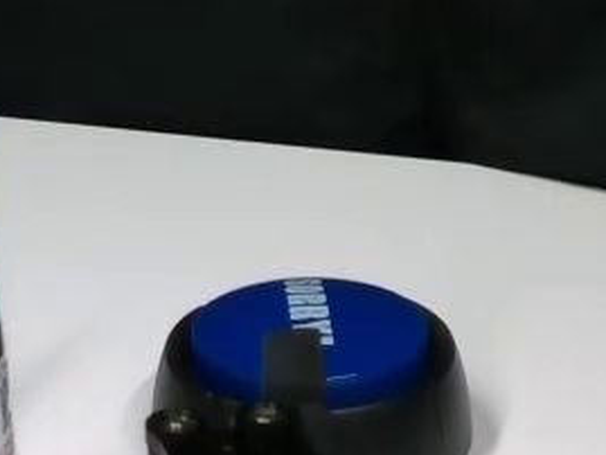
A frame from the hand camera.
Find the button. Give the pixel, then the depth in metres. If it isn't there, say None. (368, 338), 0.36 metres
